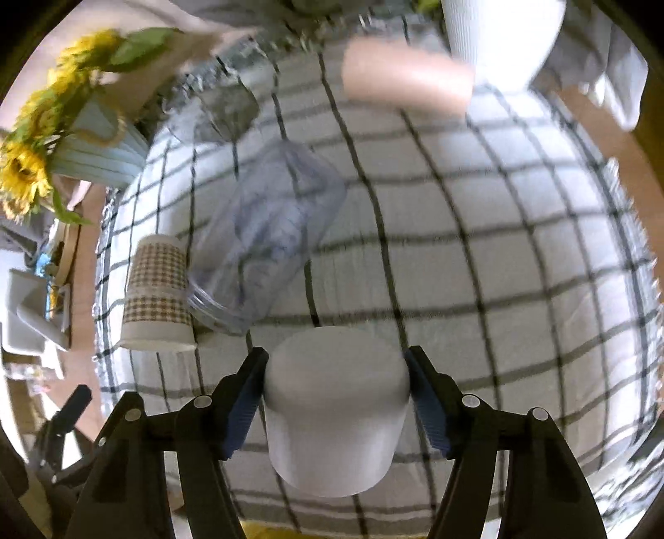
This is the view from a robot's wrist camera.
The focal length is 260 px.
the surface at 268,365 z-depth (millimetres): 97
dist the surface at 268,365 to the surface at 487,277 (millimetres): 149
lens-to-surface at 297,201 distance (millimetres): 136
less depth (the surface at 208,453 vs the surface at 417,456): surface at 208,453
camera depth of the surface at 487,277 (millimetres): 156
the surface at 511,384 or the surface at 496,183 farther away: surface at 496,183
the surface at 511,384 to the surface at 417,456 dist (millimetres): 83
